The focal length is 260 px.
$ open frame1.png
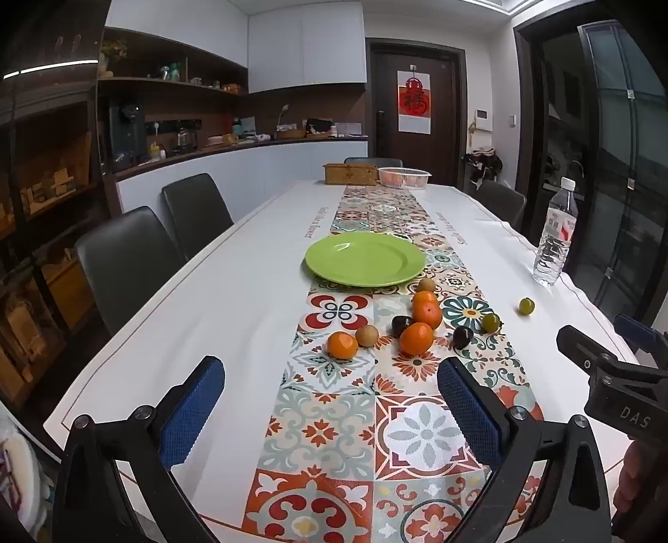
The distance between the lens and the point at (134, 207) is 77.6 centimetres.
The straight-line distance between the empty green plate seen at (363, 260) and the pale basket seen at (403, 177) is 80.6 centimetres.
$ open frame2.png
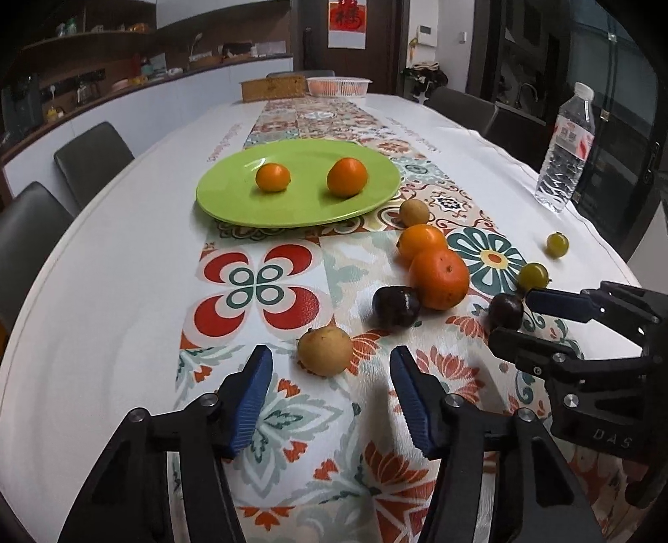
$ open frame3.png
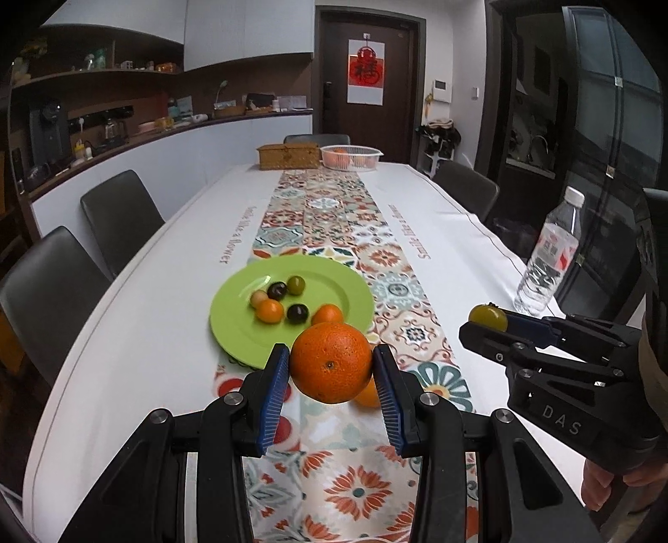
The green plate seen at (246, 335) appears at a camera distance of 29.9 centimetres.
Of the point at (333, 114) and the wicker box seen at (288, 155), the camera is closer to the wicker box seen at (288, 155).
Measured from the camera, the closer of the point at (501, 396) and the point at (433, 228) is the point at (501, 396).
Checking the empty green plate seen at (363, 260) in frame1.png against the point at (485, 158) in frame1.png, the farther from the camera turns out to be the point at (485, 158) in frame1.png.
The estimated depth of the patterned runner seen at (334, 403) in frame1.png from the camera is 23.1 centimetres.
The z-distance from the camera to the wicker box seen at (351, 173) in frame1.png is 118.6 centimetres.
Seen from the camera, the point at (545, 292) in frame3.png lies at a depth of 30.4 centimetres.
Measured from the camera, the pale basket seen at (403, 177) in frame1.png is 112.3 centimetres away.
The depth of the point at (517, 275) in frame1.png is 43.8 centimetres.
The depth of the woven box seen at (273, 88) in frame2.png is 80.7 centimetres.
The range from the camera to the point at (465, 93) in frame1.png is 181.0 centimetres.
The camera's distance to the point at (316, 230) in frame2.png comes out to 21.7 centimetres.
